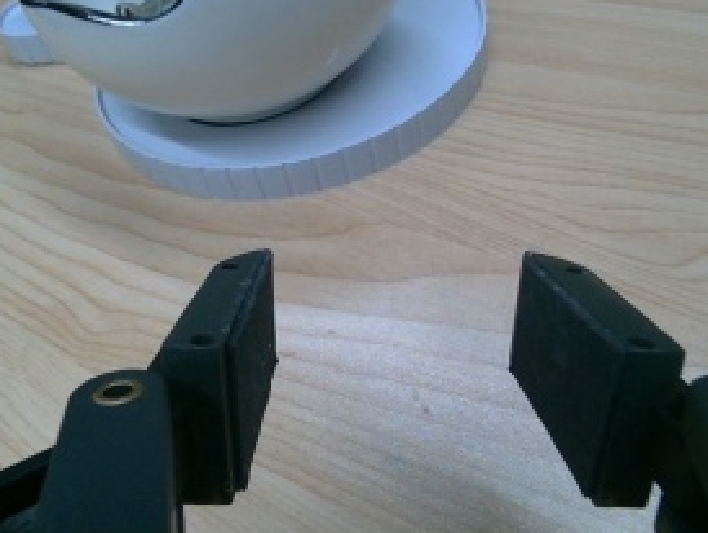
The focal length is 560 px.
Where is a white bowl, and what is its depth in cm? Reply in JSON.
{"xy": [220, 58], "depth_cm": 15.7}
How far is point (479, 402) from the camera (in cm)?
14.5
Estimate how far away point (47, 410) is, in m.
0.164
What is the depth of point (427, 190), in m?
0.193
